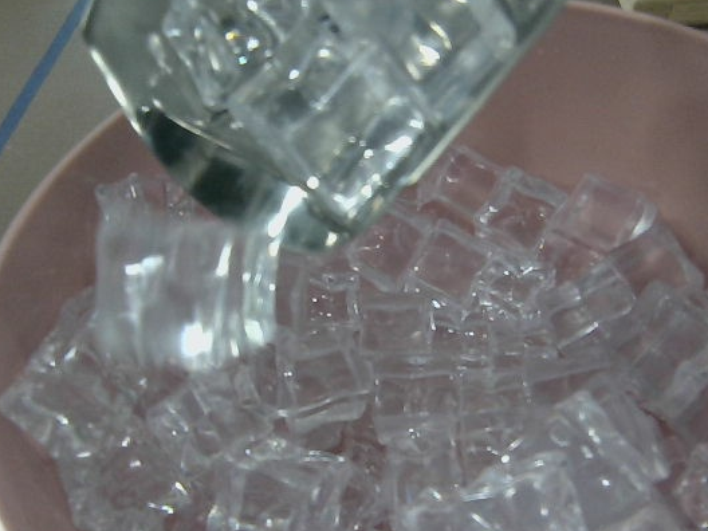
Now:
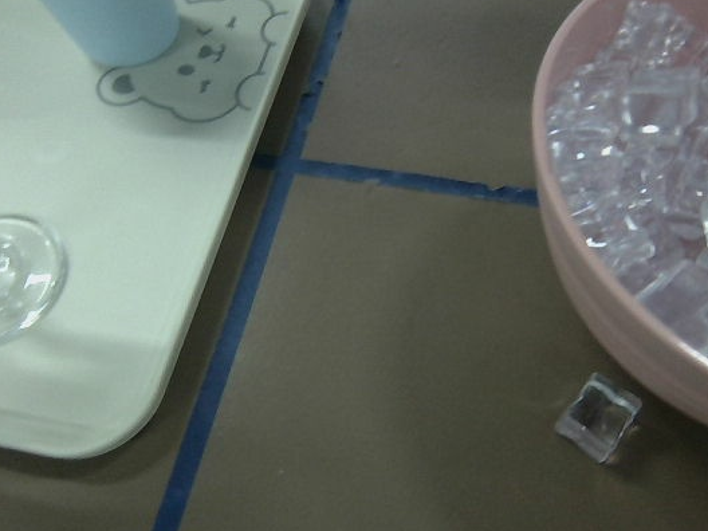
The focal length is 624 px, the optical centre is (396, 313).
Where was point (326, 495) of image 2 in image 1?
out of view
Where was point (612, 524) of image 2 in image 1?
out of view
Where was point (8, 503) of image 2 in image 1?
out of view
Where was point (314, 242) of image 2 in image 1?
out of view
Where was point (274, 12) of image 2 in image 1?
out of view
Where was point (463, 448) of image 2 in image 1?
out of view
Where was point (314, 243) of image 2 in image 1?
out of view
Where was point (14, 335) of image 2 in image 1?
out of view
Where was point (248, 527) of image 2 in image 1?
out of view
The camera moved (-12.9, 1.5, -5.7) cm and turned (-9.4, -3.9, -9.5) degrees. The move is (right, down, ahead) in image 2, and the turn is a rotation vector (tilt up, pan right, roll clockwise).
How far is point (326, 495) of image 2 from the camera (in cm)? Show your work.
Same point in image 1: out of view, so can't triangulate
Depth by eye ≈ 24.0 cm
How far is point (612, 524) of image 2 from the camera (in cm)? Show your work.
Same point in image 1: out of view, so can't triangulate
Depth by eye ≈ 23.2 cm
